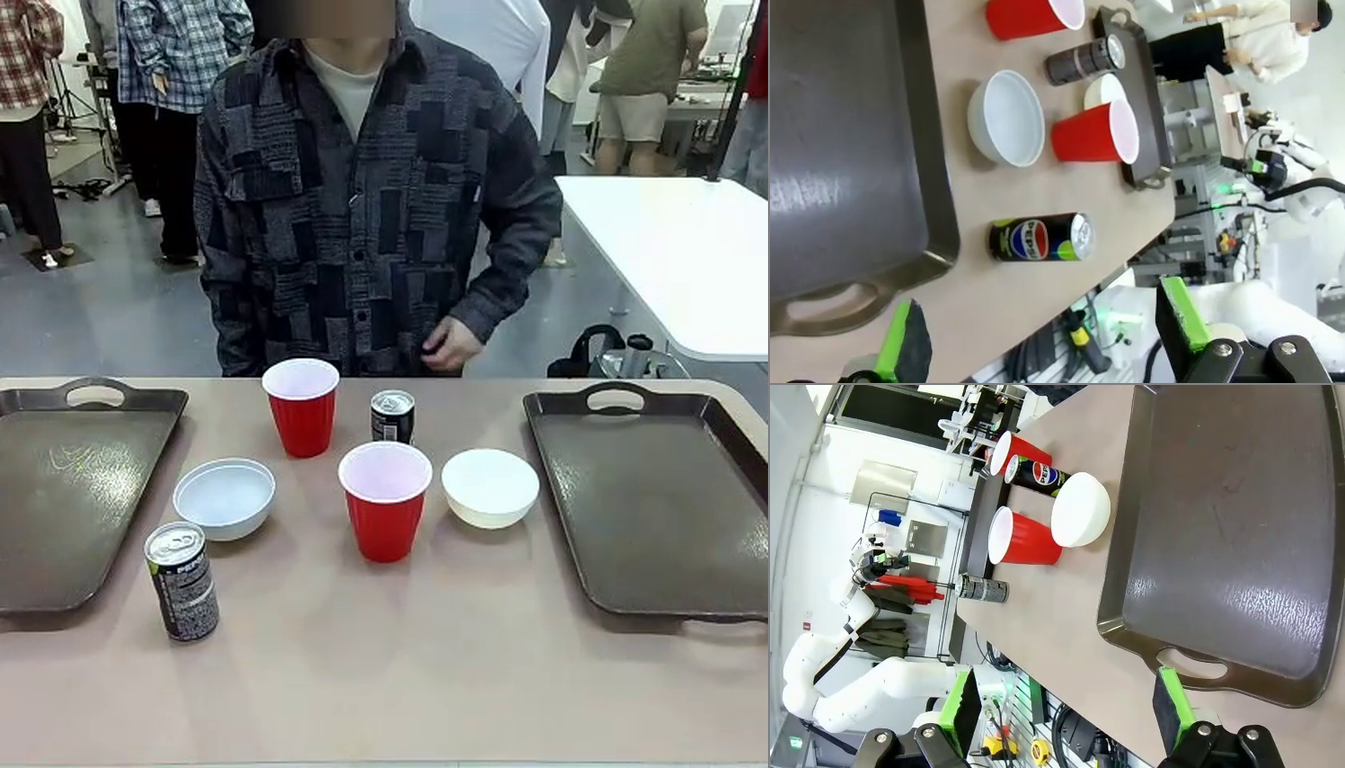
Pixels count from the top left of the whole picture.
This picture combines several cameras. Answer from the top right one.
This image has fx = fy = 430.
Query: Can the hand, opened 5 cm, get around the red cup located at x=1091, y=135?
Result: no
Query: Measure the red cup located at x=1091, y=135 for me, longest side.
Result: 13.8 cm
